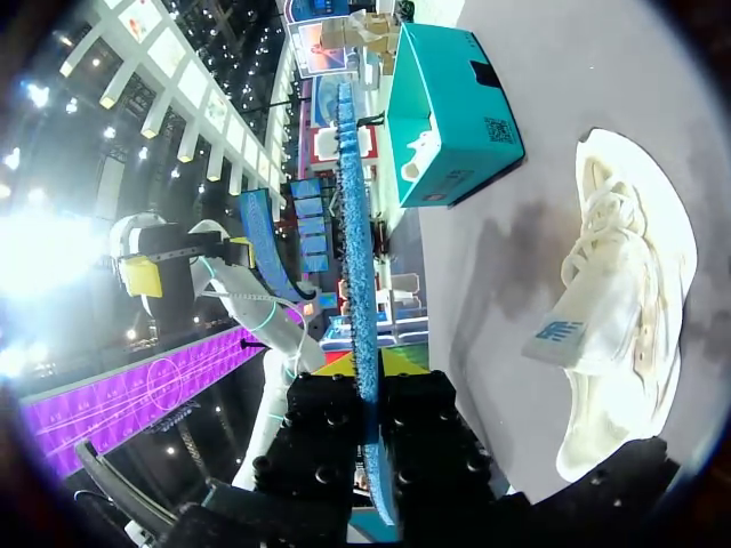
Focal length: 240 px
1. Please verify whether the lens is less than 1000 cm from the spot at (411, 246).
Yes
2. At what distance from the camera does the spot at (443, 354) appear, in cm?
76.6 cm
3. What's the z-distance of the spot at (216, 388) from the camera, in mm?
5409 mm
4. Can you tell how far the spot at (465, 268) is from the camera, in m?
0.564 m
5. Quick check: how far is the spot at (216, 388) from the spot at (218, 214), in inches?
209.1 in
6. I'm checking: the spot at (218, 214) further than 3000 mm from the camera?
Yes
